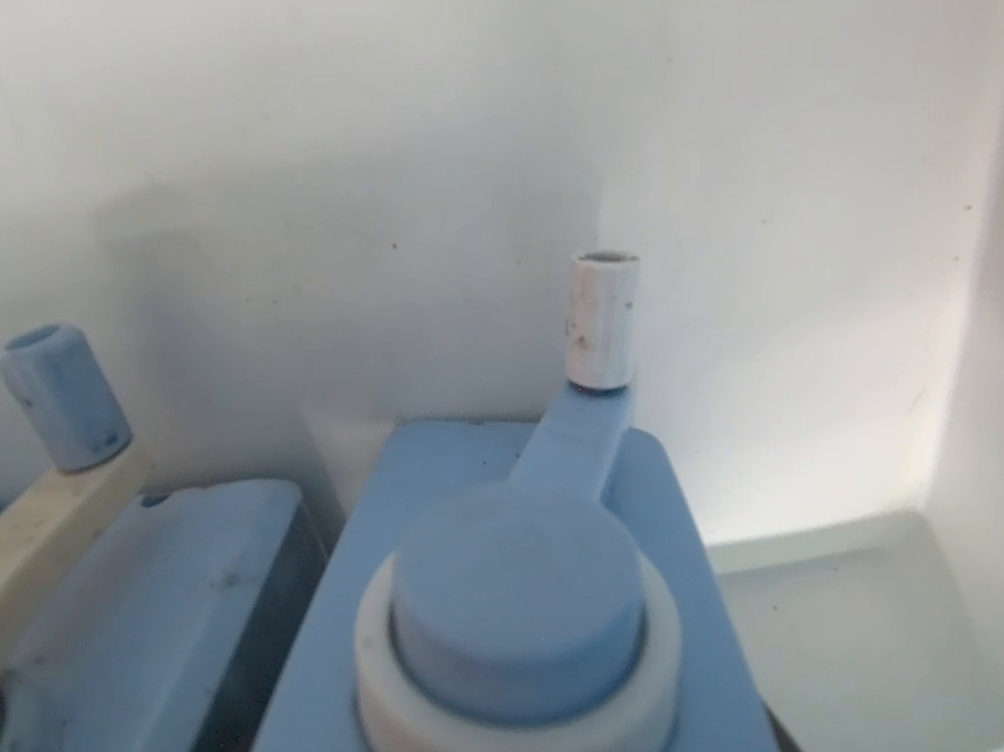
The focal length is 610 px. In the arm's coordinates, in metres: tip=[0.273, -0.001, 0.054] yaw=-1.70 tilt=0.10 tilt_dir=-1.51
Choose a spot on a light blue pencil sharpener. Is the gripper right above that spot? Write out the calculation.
Light blue pencil sharpener: pixel (513, 733)
Where the gripper would land: (503, 494)
Offset right in the image: about -0.003 m
Offset up in the image: about 0.032 m (measured in the arm's xy plane; from this camera angle, the point appears below the landing spot)
Image right, in the arm's axes = (cos(yaw), sin(yaw)) = (cos(-1.70), sin(-1.70)) = (-0.129, -0.992)
Image up, in the arm's axes = (-sin(yaw), cos(yaw)) = (0.992, -0.129)
Move = offset right * image right + offset up * image up = -0.003 * (-0.129, -0.992) + 0.032 * (0.992, -0.129) = (0.032, -0.001) m
Target = tip + move = (0.273, -0.001) + (0.032, -0.001) = (0.305, -0.002) m
Length of the move = sqrt(0.032^2 + (-0.001)^2) = 0.032 m
Lined up (within 0.02 m)? 0.032 >= 0.02, so no
